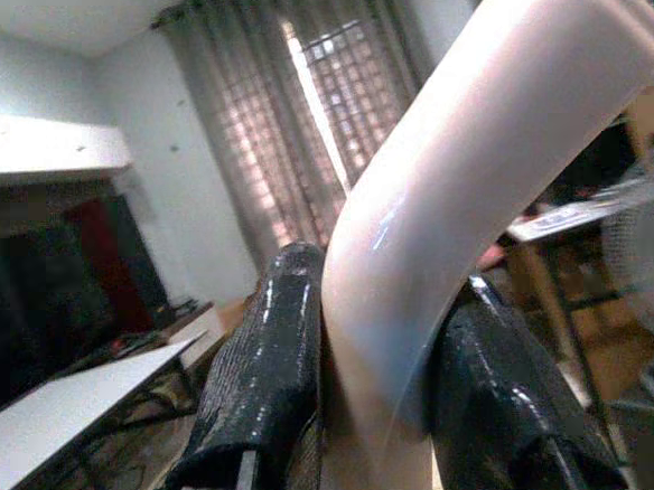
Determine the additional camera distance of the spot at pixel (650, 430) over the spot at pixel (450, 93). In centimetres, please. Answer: about 83.9 centimeters
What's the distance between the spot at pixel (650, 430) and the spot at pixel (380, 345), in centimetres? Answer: about 110.7 centimeters
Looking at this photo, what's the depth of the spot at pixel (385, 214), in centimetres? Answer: about 6.8 centimeters
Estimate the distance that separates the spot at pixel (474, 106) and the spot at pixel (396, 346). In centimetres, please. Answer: about 3.6 centimeters
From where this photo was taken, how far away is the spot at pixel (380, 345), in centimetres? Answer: about 6.7 centimeters
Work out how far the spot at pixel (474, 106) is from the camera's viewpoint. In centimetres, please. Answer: about 6.2 centimeters
